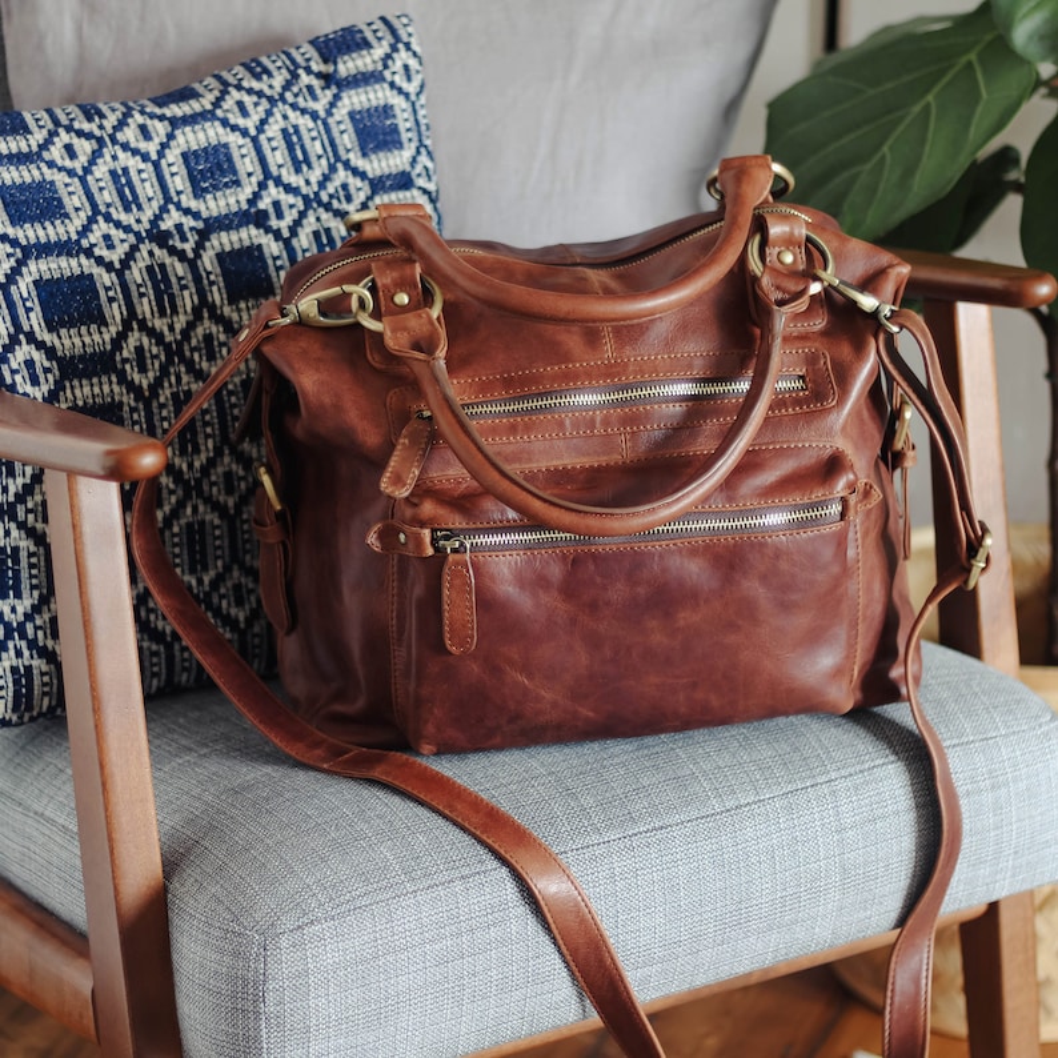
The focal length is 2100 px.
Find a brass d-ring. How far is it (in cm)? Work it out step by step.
Location: (809, 239)
Edge pixels: (746, 252), (833, 261)
Apparent size = √((833 − 746)² + (261 − 252)²) = 87 px
Actual size ≈ 5.3 cm
Distance from the camera = focal length × actual size / apparent size = 2100 × 5.3 / 87 = 127.9 cm
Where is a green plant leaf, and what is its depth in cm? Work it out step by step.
Location: (960, 205)
Edge pixels: (904, 248), (1020, 159)
Apparent size = √((1020 − 904)² + (248 − 159)²) = 146 px
Actual size ≈ 12.4 cm
Distance from the camera = focal length × actual size / apparent size = 2100 × 12.4 / 146 = 178.4 cm
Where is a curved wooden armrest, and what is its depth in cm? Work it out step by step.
Location: (977, 281)
Edge pixels: (893, 251), (1057, 293)
Apparent size = √((1057 − 893)² + (293 − 251)²) = 169 px
Actual size ≈ 11.1 cm
Distance from the camera = focal length × actual size / apparent size = 2100 × 11.1 / 169 = 137.9 cm
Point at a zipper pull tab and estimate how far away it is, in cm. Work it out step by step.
Location: (457, 596)
Edge pixels: (453, 534), (461, 653)
Apparent size = √((461 − 453)² + (653 − 534)²) = 119 px
Actual size ≈ 7.0 cm
Distance from the camera = focal length × actual size / apparent size = 2100 × 7.0 / 119 = 123.5 cm
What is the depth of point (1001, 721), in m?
1.33
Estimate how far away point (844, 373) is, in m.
1.30
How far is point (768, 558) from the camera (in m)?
1.28
